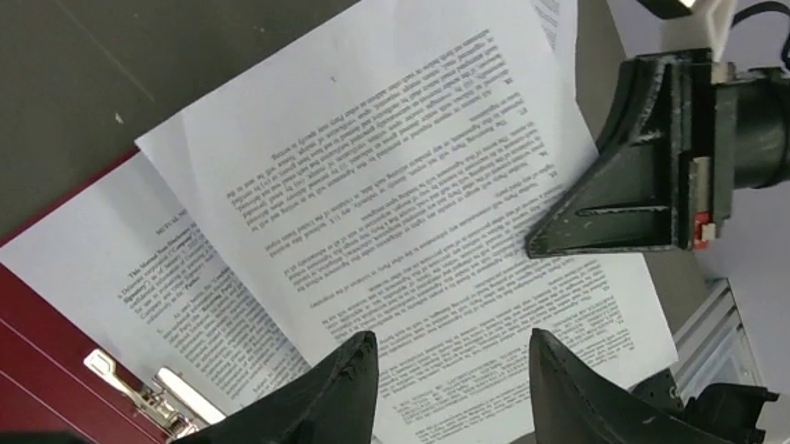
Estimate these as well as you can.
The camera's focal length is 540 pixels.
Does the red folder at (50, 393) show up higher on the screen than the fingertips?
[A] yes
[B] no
[B] no
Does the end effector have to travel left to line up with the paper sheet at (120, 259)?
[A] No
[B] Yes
[B] Yes
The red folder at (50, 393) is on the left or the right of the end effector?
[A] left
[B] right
[A] left
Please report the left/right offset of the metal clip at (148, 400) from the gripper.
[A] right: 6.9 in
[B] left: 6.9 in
[B] left: 6.9 in
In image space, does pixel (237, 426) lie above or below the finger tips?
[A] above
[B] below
[B] below
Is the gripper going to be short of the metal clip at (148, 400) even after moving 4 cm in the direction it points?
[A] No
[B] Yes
[B] Yes
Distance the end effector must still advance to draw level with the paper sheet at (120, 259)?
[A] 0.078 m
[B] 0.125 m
[B] 0.125 m
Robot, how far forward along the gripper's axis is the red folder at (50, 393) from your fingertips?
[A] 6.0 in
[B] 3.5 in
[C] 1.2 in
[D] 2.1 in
[D] 2.1 in
